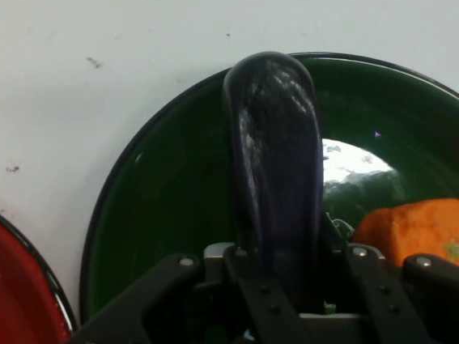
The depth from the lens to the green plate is 10 inches.
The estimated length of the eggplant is 3 inches.
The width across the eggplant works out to 1 inch.
